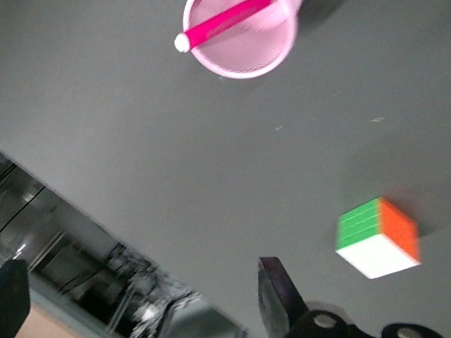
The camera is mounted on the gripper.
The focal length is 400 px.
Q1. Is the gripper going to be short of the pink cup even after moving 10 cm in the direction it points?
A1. yes

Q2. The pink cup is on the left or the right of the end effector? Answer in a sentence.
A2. To center on the pink cup, the arm must translate right.

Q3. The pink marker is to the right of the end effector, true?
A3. yes

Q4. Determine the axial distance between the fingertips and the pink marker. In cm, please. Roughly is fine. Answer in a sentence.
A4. The fingertips would draw level with the pink marker after a forward move of 17 cm.

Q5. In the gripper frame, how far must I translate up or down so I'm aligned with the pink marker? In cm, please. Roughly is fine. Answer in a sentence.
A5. Seen from the wrist camera, the pink marker sits off the gripper axis vertically, at 14 cm up.

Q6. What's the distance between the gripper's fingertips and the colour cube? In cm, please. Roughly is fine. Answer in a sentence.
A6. Right now, the colour cube is 37 cm from the gripper tips.

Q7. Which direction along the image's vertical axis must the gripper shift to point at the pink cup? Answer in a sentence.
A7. To aim directly at the pink cup, the end effector must shift, in its own camera frame, up.

